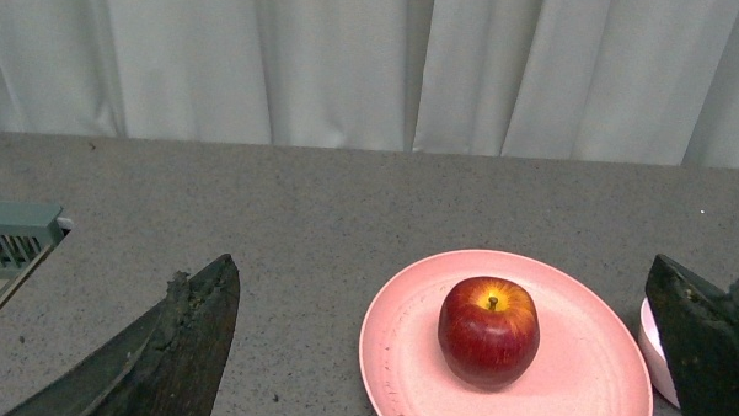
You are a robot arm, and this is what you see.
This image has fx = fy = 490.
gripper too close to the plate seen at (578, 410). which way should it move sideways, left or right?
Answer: left
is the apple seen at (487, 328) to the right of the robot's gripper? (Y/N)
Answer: Y
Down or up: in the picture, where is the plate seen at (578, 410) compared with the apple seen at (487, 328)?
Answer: down
